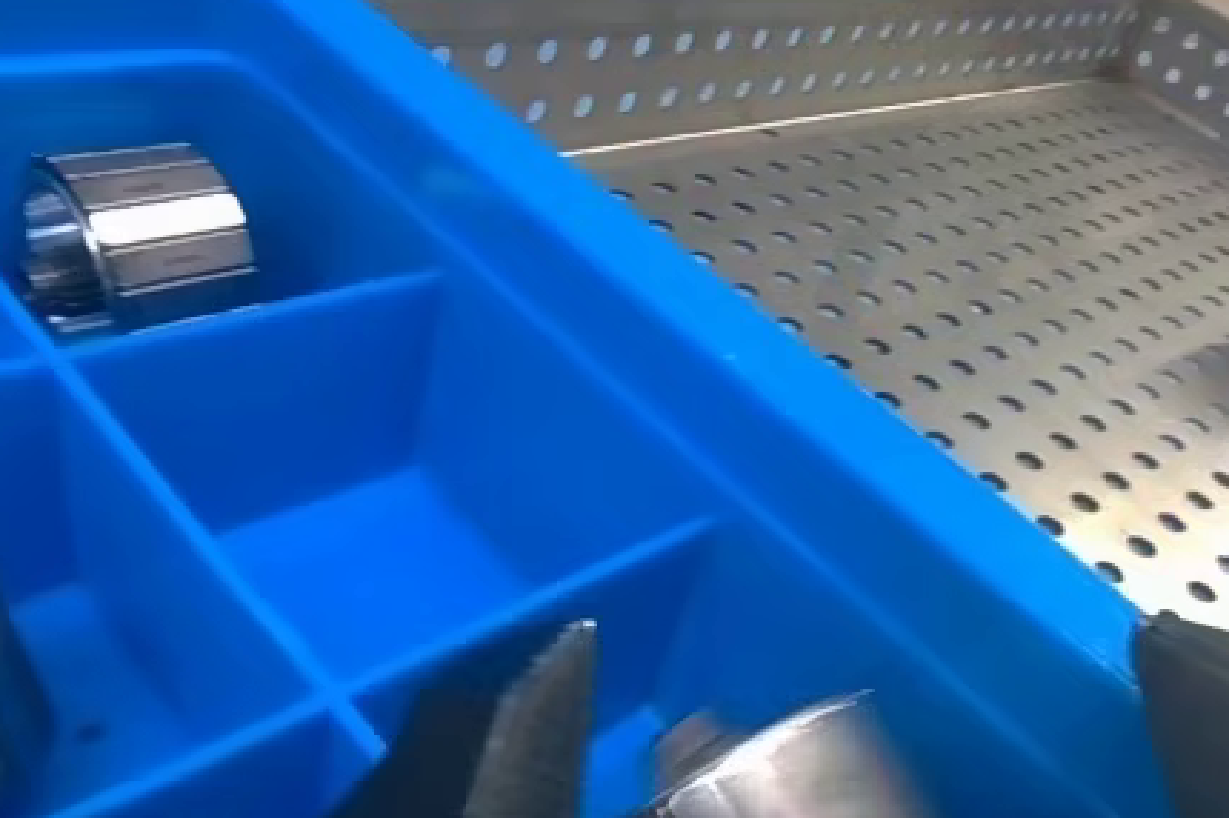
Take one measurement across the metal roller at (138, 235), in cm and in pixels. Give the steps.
Actual span ≈ 3.0 cm
Edges: (23, 251), (244, 222)
Span in pixels = √((244 − 23)² + (251 − 222)²) = 223 px
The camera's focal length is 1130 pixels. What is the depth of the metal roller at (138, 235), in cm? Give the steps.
Depth = focal length × actual span / span in pixels = 1130 × 3.0 / 223 = 15.2 cm
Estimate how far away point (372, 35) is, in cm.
15.8
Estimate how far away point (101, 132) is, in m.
0.155
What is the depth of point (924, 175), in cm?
32.8
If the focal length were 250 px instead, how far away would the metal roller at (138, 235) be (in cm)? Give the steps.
Depth = focal length × actual span / span in pixels = 250 × 3.0 / 223 = 3.4 cm
